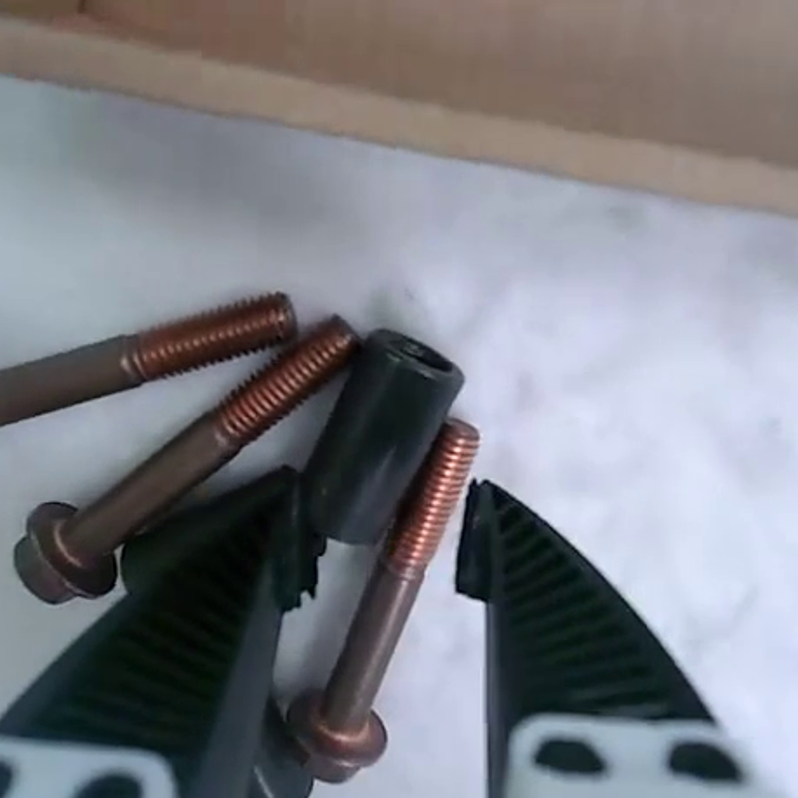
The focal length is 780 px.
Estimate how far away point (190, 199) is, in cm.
13.9
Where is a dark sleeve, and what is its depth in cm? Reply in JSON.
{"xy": [381, 433], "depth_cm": 13.0}
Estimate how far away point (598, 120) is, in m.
0.13
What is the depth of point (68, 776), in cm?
7.5
